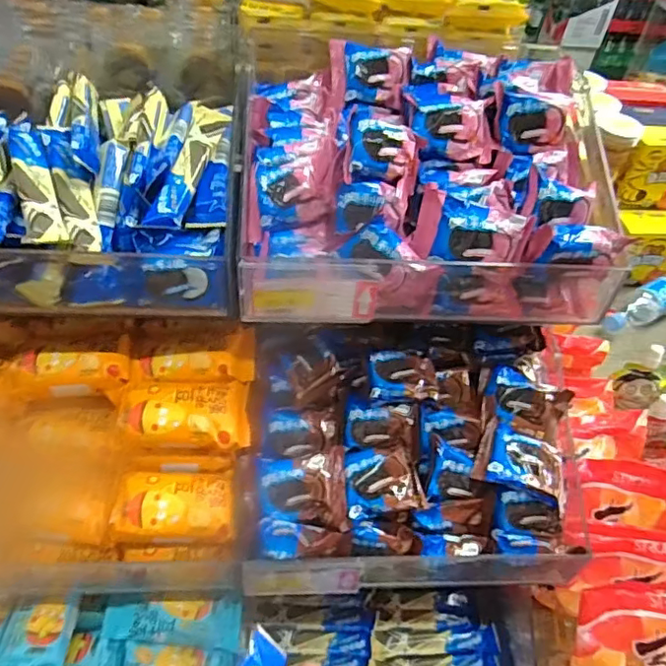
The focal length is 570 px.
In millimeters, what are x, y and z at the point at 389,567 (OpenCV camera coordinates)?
(74, 307, 738)

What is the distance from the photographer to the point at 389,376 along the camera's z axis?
49.1cm

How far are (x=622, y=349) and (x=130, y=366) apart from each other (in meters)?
0.86

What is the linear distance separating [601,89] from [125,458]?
1027 millimetres

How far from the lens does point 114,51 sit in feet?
1.94

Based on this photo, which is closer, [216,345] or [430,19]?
[216,345]

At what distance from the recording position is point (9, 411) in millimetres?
469

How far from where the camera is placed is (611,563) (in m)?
0.53

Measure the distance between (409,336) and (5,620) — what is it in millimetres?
444

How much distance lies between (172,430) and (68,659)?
260mm

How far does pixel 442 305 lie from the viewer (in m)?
0.45

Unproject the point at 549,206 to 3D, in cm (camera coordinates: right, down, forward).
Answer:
(16.5, -9.7, 43.2)

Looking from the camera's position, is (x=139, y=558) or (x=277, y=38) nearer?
(x=139, y=558)

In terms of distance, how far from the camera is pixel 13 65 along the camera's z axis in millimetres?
600

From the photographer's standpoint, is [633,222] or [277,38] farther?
[633,222]

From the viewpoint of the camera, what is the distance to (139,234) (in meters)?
0.43

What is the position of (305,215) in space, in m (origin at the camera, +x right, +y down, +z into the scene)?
(-0.022, -0.096, 0.462)

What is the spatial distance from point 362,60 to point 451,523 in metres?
0.42

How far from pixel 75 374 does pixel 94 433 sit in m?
0.05

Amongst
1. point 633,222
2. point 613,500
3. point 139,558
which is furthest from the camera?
point 633,222

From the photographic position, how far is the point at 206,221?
1.457 ft

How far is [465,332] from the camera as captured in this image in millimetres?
556

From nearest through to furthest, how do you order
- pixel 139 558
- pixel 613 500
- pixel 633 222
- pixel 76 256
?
pixel 76 256, pixel 139 558, pixel 613 500, pixel 633 222
